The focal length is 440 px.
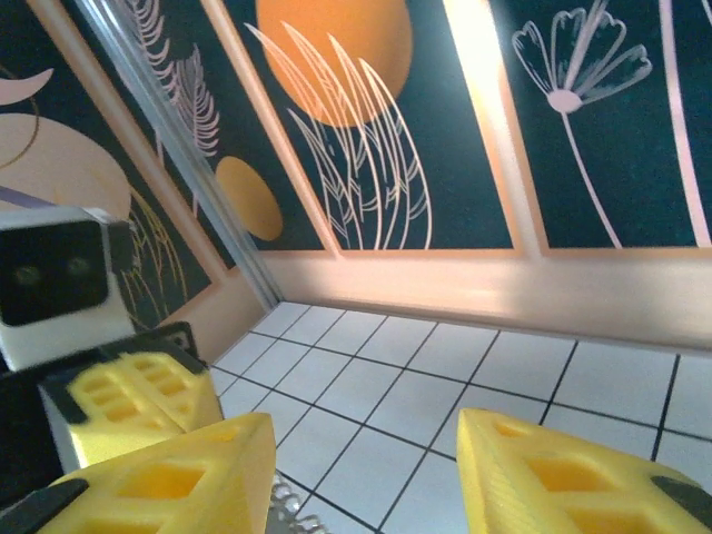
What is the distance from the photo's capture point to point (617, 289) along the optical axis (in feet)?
1.596

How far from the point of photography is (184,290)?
2.832 ft

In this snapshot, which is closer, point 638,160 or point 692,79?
point 692,79

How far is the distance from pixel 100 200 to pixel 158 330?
645 mm

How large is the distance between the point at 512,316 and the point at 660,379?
0.637 feet

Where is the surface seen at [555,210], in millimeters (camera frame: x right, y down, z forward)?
(219, -66, 478)

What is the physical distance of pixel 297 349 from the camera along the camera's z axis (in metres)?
0.766

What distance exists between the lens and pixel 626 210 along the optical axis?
17.02 inches

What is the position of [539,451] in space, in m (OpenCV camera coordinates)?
(0.030, 0.029, 0.071)

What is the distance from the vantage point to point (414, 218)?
611 millimetres

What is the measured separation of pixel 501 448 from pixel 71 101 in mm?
873

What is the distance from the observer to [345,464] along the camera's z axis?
0.514m

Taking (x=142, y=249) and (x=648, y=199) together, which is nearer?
(x=648, y=199)

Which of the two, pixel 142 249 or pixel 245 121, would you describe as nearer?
pixel 245 121

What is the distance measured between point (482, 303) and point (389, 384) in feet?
0.573

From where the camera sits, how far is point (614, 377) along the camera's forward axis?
463mm

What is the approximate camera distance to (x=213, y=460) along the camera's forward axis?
70mm

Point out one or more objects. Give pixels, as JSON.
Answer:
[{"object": "keyring", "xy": [292, 514]}]
